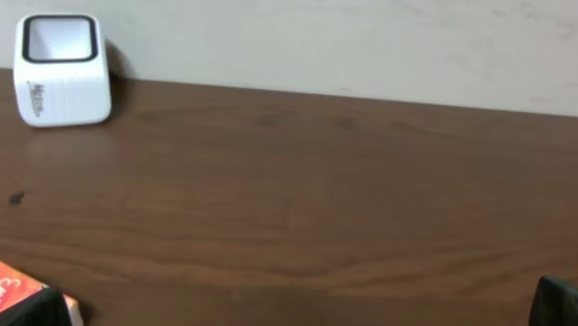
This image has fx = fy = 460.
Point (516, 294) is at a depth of 13.4 inches.
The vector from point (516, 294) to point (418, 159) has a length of 7.4 inches.
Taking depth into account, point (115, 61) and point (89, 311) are 15.5 inches apart.
